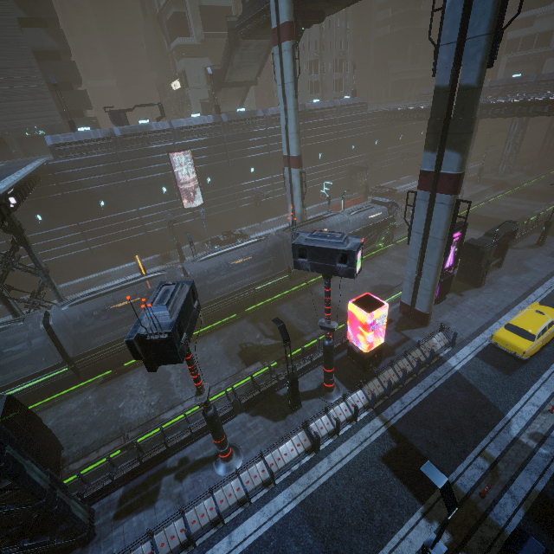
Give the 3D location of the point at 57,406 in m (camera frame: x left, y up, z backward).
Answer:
(14.40, -8.49, -18.17)

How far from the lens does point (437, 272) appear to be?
17.0 metres

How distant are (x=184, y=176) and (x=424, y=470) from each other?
112 ft

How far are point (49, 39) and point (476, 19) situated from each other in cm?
4413

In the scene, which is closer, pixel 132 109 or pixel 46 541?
pixel 46 541

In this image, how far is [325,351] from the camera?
45.4 ft

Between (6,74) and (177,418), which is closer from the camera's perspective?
(177,418)

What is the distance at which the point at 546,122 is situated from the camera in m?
75.1

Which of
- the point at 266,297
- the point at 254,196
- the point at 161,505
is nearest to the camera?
the point at 161,505

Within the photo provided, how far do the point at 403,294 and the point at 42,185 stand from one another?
3382 cm

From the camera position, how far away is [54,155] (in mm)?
26422

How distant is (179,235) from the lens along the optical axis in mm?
35406

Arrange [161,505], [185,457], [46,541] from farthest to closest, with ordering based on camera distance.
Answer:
[185,457], [161,505], [46,541]

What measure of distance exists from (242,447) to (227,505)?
2.46 metres

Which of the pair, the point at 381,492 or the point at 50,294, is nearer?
the point at 381,492

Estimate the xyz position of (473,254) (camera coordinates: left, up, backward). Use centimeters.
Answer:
(-1491, 174, -2106)

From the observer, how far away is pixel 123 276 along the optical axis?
30.6 meters

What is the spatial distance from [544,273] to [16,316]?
3976 centimetres

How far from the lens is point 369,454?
12758 millimetres

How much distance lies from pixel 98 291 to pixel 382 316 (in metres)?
18.8

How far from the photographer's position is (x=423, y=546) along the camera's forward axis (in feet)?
27.2

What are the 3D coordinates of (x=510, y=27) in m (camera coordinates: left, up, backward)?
(-56.69, 60.69, -67.31)

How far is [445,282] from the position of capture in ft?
66.3
